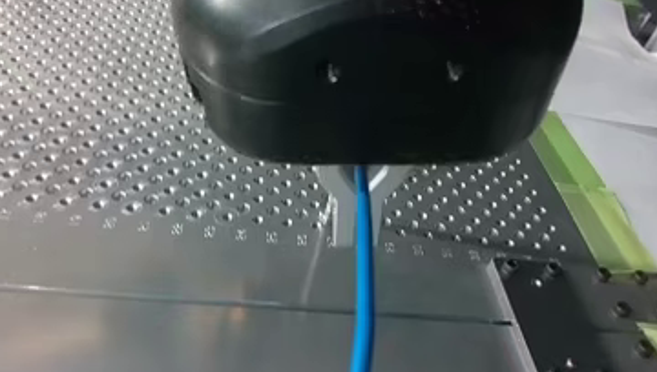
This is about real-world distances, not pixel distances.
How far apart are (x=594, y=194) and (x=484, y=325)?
19.5cm

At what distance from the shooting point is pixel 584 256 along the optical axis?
0.402 metres

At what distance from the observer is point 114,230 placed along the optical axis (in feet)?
1.092

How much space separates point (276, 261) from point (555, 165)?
0.919 feet

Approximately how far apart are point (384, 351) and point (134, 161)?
214mm

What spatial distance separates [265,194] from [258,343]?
122mm

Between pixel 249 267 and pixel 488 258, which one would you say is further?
pixel 488 258

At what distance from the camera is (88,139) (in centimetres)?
39.2

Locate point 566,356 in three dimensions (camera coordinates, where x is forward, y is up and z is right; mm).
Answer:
(322, -99, 138)

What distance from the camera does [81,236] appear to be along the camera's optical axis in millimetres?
324

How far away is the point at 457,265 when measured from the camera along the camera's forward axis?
0.370 meters

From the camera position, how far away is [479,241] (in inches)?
15.47

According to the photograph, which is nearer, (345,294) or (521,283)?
(345,294)

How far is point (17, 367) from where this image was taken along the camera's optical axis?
10.07 inches

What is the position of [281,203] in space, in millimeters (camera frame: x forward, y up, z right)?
(382, -12, -32)

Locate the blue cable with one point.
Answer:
(362, 325)

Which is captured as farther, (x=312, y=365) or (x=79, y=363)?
(x=312, y=365)

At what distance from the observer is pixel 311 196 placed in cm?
39.3
